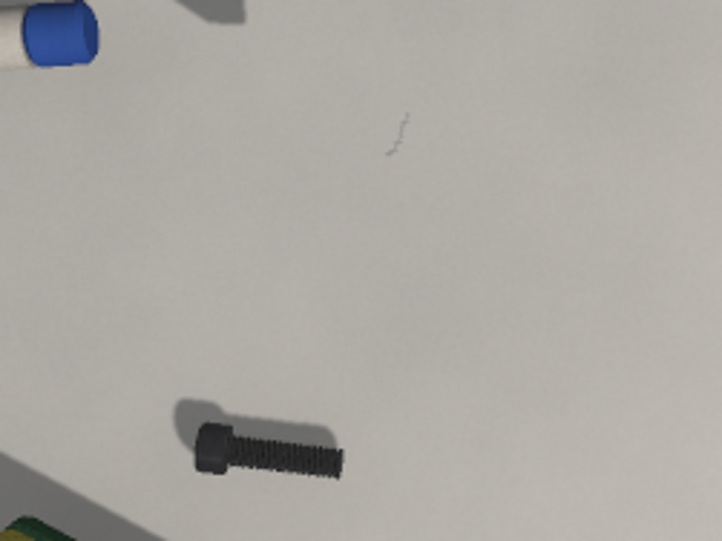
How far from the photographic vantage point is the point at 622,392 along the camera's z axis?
19.5 cm

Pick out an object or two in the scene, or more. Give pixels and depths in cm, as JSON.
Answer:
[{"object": "bolt", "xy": [260, 453], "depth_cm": 19.7}]

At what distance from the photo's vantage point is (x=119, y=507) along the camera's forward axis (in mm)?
206

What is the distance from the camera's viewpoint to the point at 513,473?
0.198m

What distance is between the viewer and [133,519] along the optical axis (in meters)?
0.206

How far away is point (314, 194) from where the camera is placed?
0.197 metres
